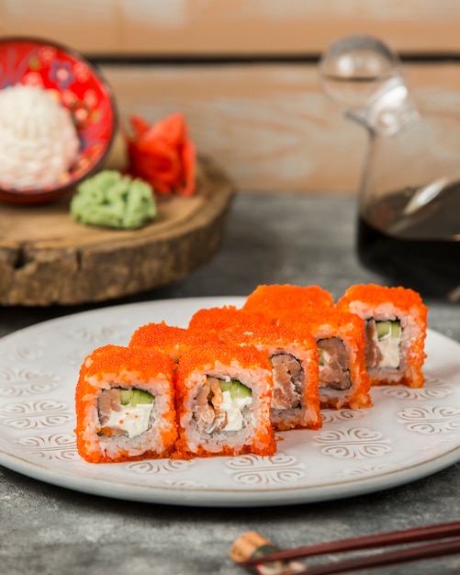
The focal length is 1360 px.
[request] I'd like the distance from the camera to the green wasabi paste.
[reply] In camera coordinates, the green wasabi paste has a depth of 68.5 cm.
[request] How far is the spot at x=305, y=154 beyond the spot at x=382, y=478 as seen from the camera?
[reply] The depth of the spot at x=305, y=154 exceeds that of the spot at x=382, y=478 by 41.0 cm.
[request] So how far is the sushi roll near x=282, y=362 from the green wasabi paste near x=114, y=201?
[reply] The direct distance between the sushi roll near x=282, y=362 and the green wasabi paste near x=114, y=201 works out to 17.0 cm.
